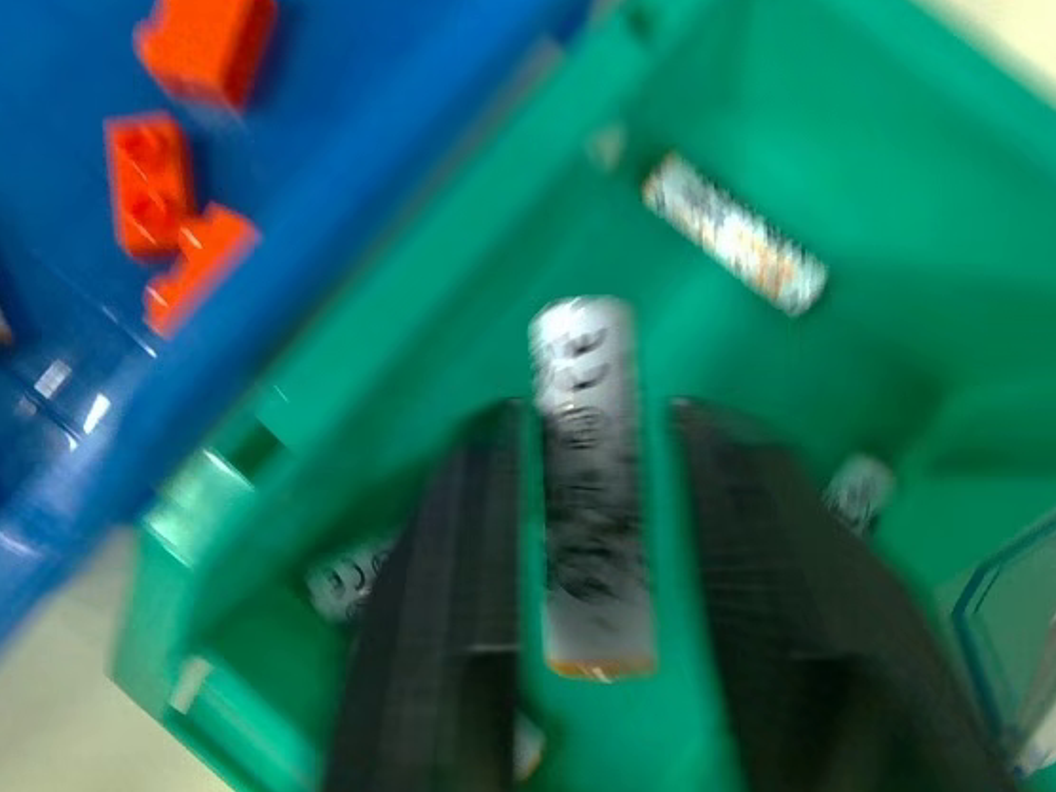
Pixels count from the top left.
The battery seen at 584,471 is roughly 0.013 metres across.
A ruler laid along the battery seen at 584,471 would read about 0.050 metres.
